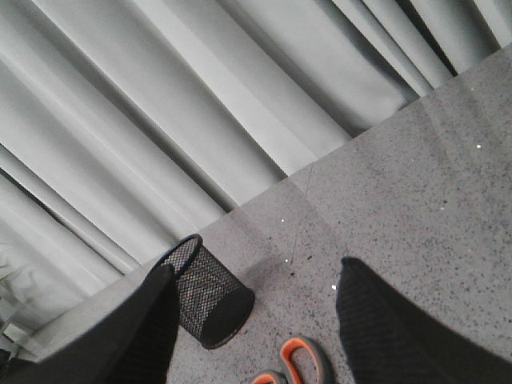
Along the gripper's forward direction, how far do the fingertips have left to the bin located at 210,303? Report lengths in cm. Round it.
I'd say 24cm.
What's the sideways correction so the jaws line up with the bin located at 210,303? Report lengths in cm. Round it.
5cm left, more or less.
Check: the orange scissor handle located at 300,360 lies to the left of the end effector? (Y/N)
N.
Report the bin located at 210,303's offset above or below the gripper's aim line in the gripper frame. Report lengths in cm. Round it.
Move the gripper 19cm down.
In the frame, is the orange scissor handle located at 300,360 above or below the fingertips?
The orange scissor handle located at 300,360 appears below the fingertips in the frame.
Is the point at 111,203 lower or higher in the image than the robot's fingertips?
The point at 111,203 is higher in the image.
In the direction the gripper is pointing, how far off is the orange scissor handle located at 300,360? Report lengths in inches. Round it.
The orange scissor handle located at 300,360 is 6in ahead.
